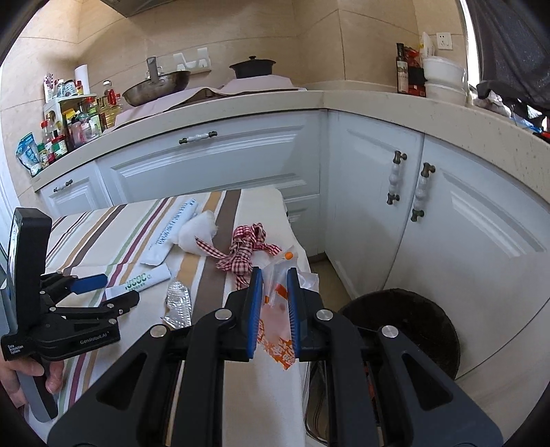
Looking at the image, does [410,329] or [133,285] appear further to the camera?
[410,329]

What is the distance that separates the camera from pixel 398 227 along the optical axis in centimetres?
43.1

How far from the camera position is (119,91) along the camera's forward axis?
79.0 centimetres

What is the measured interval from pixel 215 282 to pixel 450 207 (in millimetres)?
380

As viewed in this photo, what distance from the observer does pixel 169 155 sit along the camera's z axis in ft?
1.941

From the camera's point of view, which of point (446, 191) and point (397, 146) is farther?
point (397, 146)

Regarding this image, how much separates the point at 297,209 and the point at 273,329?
0.713 m

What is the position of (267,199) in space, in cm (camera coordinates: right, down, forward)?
(-1.4, -3.8, 36.4)

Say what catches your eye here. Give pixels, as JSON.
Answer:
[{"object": "black bin", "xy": [406, 330]}]

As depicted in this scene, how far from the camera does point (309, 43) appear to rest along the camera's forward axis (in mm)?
763

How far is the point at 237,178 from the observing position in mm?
692

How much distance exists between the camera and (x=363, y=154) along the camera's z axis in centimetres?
51.0

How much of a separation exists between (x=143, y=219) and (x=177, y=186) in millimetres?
335

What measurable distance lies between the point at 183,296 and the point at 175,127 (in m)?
0.542

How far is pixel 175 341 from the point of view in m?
0.065

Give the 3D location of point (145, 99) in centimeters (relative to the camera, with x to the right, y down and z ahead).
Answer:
(-51.5, -48.8, 62.3)

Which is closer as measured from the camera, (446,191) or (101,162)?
(446,191)

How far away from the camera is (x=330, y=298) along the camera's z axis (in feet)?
2.760
